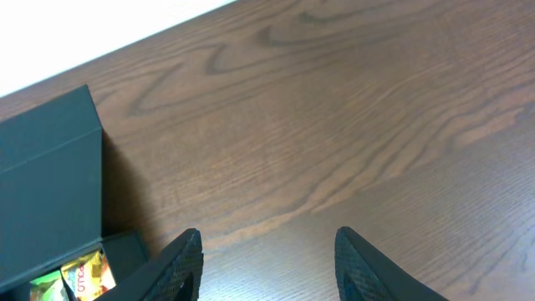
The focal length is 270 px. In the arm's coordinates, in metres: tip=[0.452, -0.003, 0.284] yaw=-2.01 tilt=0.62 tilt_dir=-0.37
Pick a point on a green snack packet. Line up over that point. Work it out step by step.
Green snack packet: pixel (53, 288)
Where the gripper would land: (275, 213)
Gap right in the image ≈ -0.285 m
Gap up in the image ≈ -0.097 m
Image right, in the arm's axes = (cos(yaw), sin(yaw)) = (cos(-2.01), sin(-2.01)) = (-0.425, -0.905)
Image up, in the arm's axes = (-sin(yaw), cos(yaw)) = (0.905, -0.425)
Move = gap right · image right + gap up · image up = -0.285 · (-0.425, -0.905) + (-0.097) · (0.905, -0.425) = (0.033, 0.299) m
New position = tip + move = (0.452, -0.003) + (0.033, 0.299) = (0.485, 0.296) m
Length of the move = √(0.033² + 0.299²) = 0.301 m
Lined up to begin with (within 0.02 m)? 0.301 ≥ 0.02, so no
